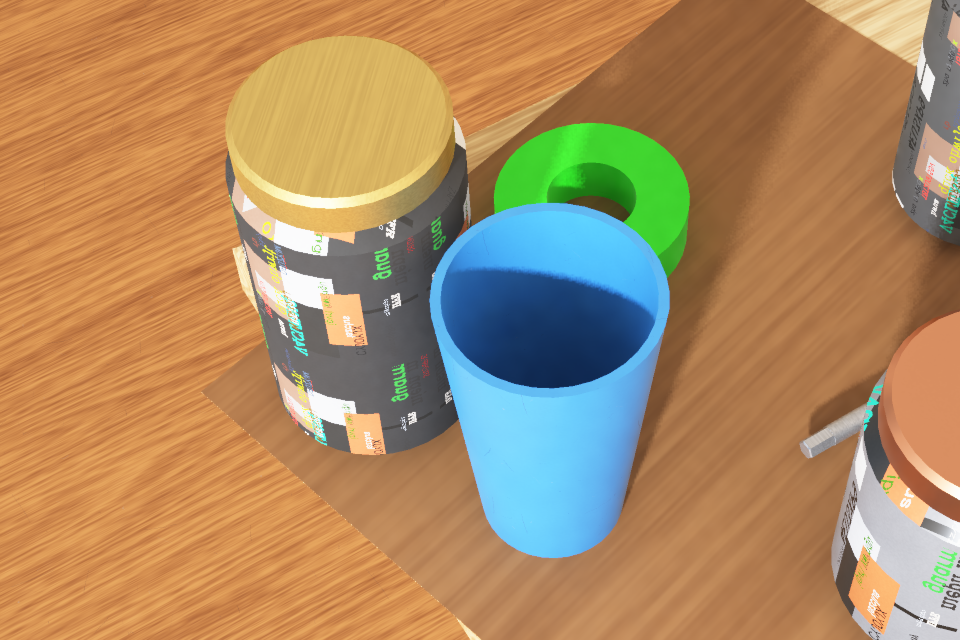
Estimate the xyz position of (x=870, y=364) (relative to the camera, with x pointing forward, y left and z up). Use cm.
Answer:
(61.2, -13.4, -1.5)

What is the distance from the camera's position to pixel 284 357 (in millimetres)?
564

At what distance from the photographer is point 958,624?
51.4cm

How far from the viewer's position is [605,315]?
54.0cm

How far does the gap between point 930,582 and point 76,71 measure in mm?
1494

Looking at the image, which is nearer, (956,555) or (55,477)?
(956,555)

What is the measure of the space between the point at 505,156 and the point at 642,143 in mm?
55

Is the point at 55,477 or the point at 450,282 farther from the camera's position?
the point at 55,477

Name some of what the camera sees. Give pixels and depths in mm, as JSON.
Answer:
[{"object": "cup", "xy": [550, 331], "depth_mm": 555}]

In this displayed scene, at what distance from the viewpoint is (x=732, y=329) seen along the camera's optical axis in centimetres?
62.3

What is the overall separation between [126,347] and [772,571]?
116.0 cm

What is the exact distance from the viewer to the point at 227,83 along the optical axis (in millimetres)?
1832

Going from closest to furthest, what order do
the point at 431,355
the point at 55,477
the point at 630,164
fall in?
the point at 431,355 → the point at 630,164 → the point at 55,477

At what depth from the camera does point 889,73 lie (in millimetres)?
688

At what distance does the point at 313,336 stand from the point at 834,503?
0.180 metres

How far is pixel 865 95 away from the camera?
0.682 m

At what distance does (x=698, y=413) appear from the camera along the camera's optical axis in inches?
23.76

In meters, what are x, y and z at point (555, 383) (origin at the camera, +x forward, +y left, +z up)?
(0.575, -0.024, -0.020)
